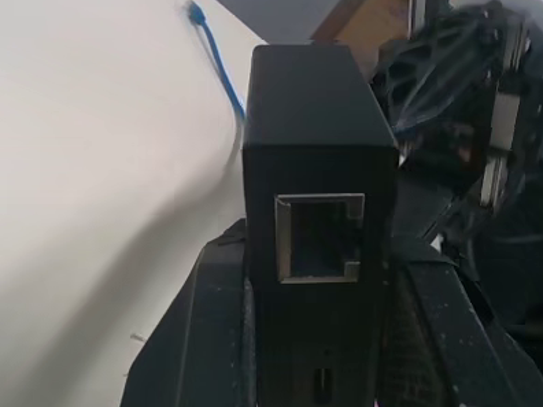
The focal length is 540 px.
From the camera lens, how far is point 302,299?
0.078 metres

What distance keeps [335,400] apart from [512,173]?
0.112m

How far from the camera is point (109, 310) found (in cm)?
19.5

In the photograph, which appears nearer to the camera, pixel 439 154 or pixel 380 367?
pixel 380 367

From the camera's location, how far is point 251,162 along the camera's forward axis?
7.1 centimetres

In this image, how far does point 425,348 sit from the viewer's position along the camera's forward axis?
0.066m

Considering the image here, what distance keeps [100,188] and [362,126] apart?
0.617ft

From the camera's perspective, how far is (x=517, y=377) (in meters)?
0.061

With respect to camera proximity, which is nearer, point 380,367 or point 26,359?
point 380,367

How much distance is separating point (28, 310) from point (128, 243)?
0.059 metres

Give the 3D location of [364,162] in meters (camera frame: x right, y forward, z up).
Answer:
(0.012, 0.071, 0.005)

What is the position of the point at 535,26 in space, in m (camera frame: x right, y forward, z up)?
(0.080, 0.163, 0.054)

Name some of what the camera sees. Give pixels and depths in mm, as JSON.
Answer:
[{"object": "empty port", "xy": [318, 237], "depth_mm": 74}]

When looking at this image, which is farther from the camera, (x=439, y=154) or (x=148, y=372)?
(x=439, y=154)

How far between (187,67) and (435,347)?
37.3cm

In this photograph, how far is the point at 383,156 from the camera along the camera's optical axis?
71 mm

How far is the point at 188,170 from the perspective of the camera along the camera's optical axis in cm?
30.5

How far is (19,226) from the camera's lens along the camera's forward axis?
196 millimetres
